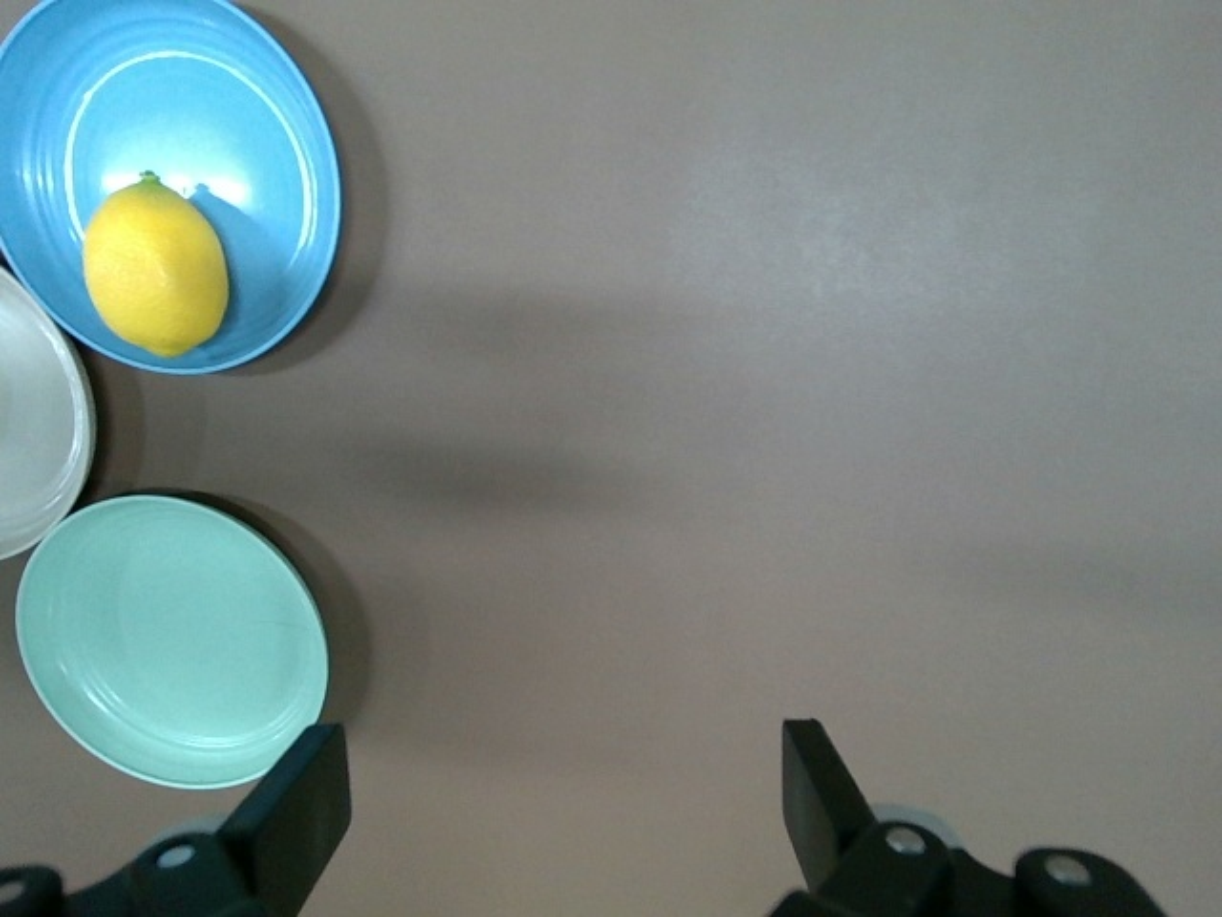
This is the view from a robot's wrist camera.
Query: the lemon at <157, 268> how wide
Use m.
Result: Close to 0.069 m.
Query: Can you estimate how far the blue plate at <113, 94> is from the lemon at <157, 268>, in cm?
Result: approx 11.7 cm
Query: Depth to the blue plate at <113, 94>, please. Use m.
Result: Its depth is about 0.394 m.
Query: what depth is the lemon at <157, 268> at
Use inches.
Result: Roughly 14.2 in from the viewpoint.
